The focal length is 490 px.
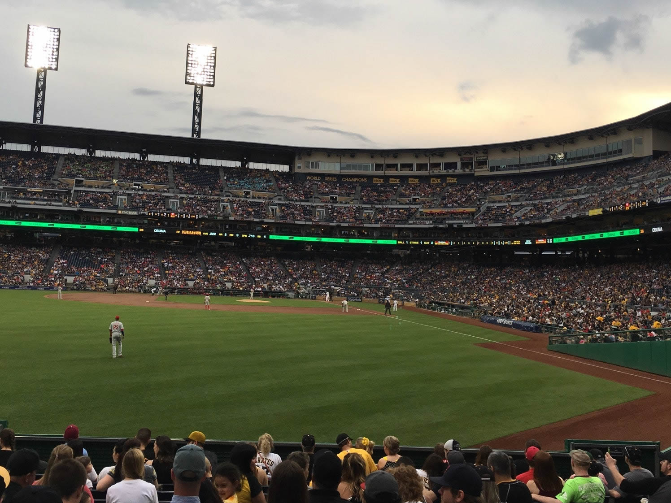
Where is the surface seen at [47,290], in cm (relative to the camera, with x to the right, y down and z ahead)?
(-3289, 444, 5374)

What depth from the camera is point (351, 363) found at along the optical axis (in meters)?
20.6

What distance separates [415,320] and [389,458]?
110 ft

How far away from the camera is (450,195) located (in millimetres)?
76808

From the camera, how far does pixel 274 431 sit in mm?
11891

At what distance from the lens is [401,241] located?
73433 millimetres

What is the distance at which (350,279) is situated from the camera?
231 ft

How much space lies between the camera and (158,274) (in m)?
62.8

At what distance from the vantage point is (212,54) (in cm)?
6973

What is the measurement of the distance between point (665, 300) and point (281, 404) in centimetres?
3395

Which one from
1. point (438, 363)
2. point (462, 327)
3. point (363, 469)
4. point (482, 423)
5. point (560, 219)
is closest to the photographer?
point (363, 469)

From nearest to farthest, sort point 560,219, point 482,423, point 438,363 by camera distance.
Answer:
point 482,423 → point 438,363 → point 560,219

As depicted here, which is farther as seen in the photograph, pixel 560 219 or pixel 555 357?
pixel 560 219

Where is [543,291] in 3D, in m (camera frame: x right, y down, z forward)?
(20.42, 3.97, 49.88)

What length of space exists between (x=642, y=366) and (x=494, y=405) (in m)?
12.1

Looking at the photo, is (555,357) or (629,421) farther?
(555,357)

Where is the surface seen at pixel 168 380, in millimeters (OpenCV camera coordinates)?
(-5515, 4265, 15821)

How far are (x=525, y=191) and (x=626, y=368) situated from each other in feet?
162

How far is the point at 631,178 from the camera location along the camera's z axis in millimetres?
55596

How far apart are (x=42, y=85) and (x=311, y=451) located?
7414cm

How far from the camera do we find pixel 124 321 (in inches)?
1168

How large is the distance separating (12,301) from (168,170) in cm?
4316
